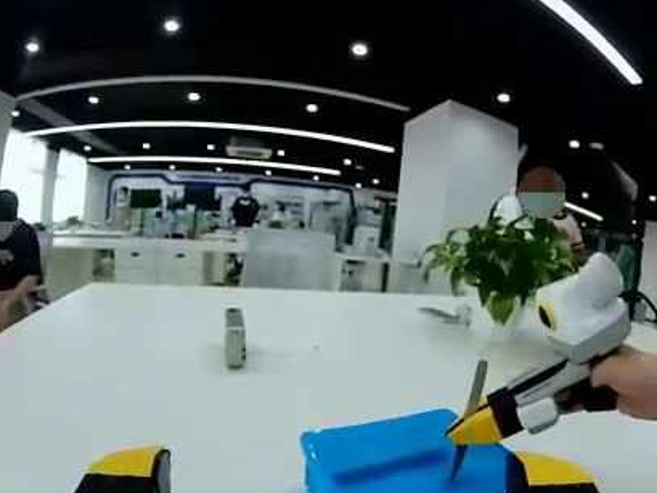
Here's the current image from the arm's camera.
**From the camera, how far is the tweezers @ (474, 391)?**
25.3 cm

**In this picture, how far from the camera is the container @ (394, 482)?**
25.5 cm

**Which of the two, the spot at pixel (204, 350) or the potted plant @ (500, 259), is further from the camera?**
The potted plant @ (500, 259)

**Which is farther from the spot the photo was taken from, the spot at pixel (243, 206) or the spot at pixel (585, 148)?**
The spot at pixel (243, 206)

